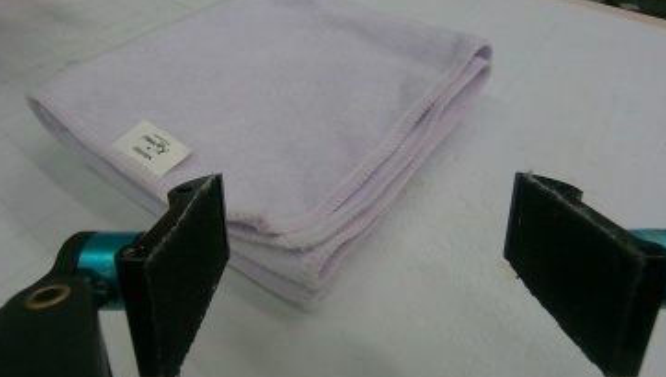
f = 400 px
How far away from the viewer does the surface at [287, 344] sit? (in inches) -> 6.0 in
How much distance lies between the surface at [287, 344] and the surface at [475, 287], point to point? (in inches) -> 3.2 in
Which is the far one, the surface at [175, 344] or the surface at [127, 50]? -> the surface at [127, 50]
Which has the larger distance to the camera, the surface at [181, 30] or the surface at [534, 221]? -> the surface at [181, 30]
If you measured straight from the surface at [127, 50] to the surface at [175, 344] with a ruler, what would you get? (in inches) -> 7.4 in
